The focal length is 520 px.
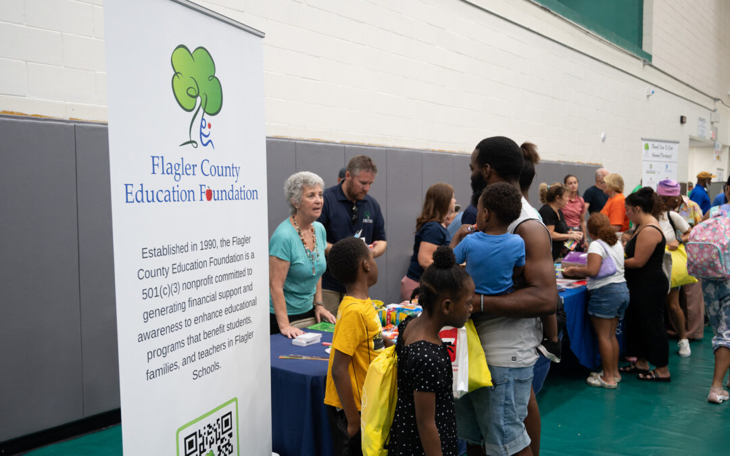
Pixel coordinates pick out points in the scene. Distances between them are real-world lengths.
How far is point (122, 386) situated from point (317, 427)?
1.07 metres

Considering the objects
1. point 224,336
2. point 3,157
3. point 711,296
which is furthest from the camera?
point 711,296

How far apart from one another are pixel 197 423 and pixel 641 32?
464 inches

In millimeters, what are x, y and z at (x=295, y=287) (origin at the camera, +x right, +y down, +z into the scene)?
(-386, 328, 2846)

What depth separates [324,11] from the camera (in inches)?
176

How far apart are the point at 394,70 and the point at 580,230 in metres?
3.30

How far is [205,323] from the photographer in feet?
5.45

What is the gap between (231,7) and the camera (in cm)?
374

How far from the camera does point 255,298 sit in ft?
6.42

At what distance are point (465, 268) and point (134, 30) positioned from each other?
130 centimetres

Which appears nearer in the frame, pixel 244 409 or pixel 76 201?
pixel 244 409

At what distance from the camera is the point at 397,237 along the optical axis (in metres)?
5.27

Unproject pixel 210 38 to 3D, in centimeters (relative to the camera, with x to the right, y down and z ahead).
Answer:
(-50, -61, 167)

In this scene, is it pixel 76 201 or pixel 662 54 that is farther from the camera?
pixel 662 54

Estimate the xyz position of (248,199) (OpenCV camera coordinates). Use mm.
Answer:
(-430, -105, 1904)

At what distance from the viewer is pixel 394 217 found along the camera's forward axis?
5188mm

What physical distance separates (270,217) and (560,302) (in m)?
2.46

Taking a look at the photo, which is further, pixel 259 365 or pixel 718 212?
pixel 718 212

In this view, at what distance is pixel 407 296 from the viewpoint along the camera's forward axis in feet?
13.9

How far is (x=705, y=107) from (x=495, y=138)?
50.1ft

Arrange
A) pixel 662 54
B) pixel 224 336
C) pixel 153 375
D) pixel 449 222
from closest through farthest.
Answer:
pixel 153 375, pixel 224 336, pixel 449 222, pixel 662 54

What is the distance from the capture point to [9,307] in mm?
2730

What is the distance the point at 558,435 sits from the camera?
309cm
